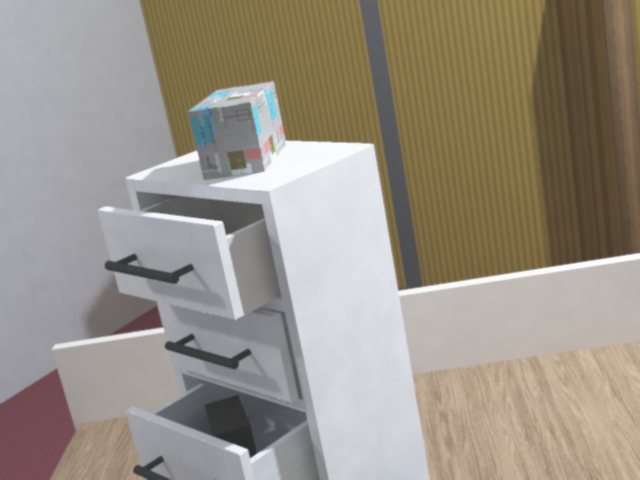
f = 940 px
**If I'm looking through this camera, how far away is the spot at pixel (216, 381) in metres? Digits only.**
1.157

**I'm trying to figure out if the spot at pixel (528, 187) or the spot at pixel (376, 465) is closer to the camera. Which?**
spot at pixel (376, 465)

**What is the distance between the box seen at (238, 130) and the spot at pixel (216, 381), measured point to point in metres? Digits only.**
0.323

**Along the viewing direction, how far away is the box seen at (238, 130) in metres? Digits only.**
1.027

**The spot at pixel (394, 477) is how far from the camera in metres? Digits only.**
1.151

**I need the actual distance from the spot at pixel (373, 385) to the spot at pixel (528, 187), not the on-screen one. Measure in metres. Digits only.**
2.747

